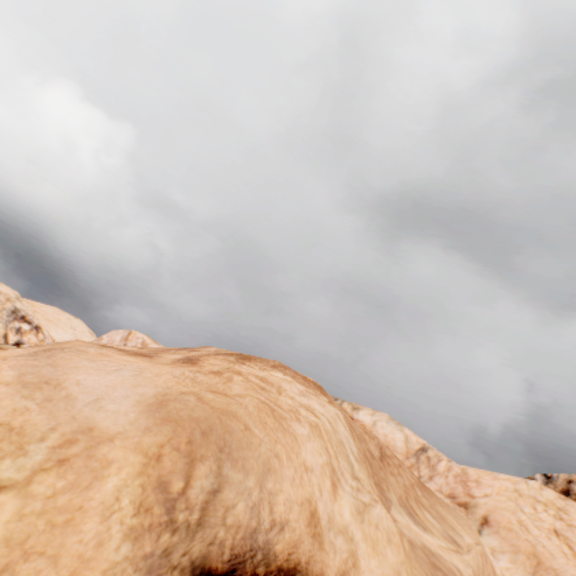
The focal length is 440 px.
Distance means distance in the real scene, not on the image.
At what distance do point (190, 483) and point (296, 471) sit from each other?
141 centimetres

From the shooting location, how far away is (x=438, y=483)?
94.0ft

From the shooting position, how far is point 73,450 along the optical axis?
3236mm

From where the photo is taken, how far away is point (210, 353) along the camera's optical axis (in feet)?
20.1

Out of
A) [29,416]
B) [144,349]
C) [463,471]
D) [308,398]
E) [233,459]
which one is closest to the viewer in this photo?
[29,416]

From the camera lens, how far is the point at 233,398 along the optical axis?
475 cm

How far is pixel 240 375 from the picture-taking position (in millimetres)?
5322

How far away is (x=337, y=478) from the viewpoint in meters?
5.07

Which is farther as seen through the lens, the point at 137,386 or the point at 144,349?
the point at 144,349

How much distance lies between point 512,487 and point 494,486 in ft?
3.28

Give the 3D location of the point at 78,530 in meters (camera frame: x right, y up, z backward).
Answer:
(-1.50, -1.75, -2.92)

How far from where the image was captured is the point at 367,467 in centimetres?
619

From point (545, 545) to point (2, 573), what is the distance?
2743 cm

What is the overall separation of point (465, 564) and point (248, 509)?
4537 mm

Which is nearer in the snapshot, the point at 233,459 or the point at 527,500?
the point at 233,459

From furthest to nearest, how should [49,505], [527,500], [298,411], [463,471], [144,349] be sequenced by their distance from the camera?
1. [463,471]
2. [527,500]
3. [144,349]
4. [298,411]
5. [49,505]

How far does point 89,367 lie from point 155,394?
752 mm

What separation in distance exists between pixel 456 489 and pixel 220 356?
2771 centimetres

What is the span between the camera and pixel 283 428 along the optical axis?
15.9 ft

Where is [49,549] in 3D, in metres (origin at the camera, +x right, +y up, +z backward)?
(-1.63, -1.81, -2.76)

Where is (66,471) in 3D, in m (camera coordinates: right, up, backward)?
(-1.67, -1.40, -3.10)

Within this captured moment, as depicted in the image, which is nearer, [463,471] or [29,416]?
[29,416]

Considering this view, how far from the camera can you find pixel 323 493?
4.72 m
